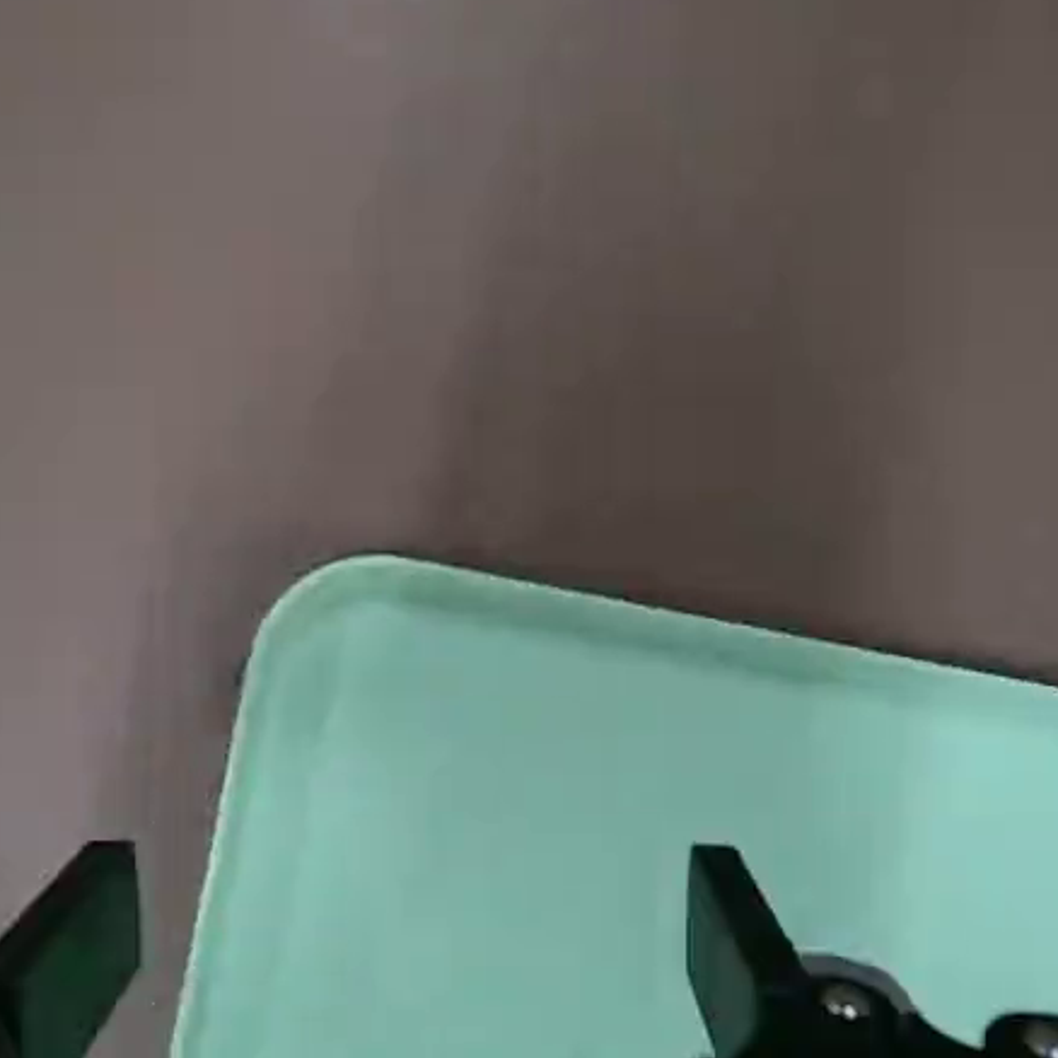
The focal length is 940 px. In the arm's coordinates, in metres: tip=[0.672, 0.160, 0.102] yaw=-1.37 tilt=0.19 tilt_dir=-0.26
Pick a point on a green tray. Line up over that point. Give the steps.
Green tray: at (481, 764)
Spot straight below the gripper: (412, 760)
Gap right in the picture ≈ 0.019 m
Gap up in the picture ≈ -0.002 m
Picture right, in the arm's axes = (cos(yaw), sin(yaw)) = (cos(-1.37), sin(-1.37)) = (0.199, -0.980)
Picture up, in the arm's axes = (-sin(yaw), cos(yaw)) = (0.980, 0.199)
Move = gap right * picture right + gap up * picture up = 0.019 * (0.199, -0.980) + (-0.002) * (0.980, 0.199) = (0.002, -0.019) m
New position = tip + move = (0.672, 0.160) + (0.002, -0.019) = (0.674, 0.141) m
Distance to move = sqrt(0.002^2 + (-0.019)^2) = 0.019 m
Lined up before the move (within 0.02 m)? 0.019 < 0.02, so yes
